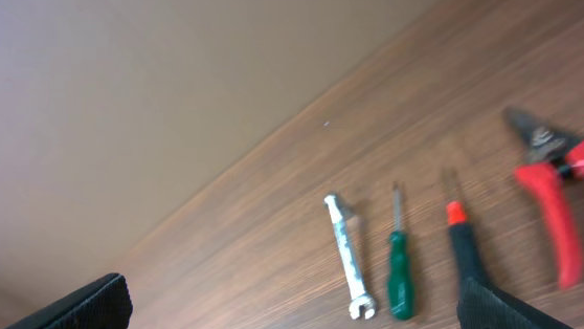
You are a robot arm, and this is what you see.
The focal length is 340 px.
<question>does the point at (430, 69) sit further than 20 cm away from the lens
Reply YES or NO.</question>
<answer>YES</answer>
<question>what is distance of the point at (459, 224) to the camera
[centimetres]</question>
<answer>24.7 cm</answer>
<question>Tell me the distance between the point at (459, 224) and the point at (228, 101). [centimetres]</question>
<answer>46.8 cm</answer>
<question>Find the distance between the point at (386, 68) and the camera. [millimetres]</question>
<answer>513 mm</answer>
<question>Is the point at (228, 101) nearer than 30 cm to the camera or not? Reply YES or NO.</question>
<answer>NO</answer>
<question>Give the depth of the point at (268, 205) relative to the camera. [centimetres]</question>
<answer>49.0 cm</answer>
